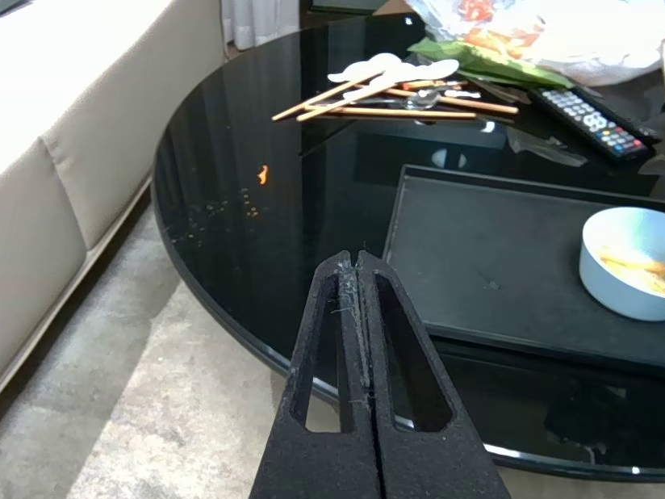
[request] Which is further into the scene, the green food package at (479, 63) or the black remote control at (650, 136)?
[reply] green food package
